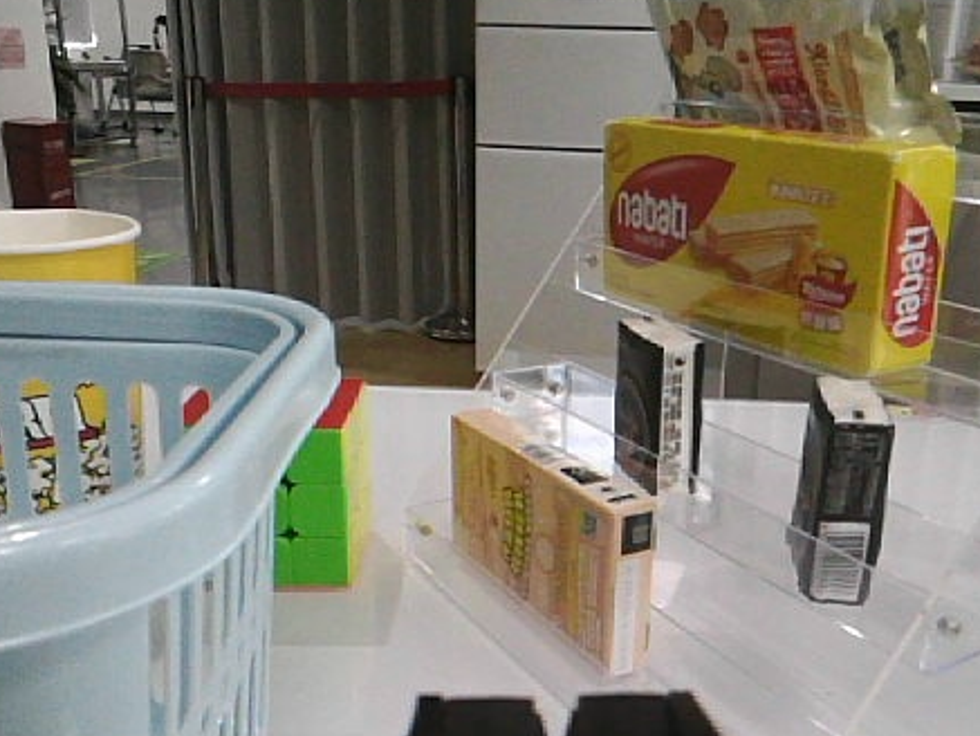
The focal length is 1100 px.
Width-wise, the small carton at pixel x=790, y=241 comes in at 0.092m.
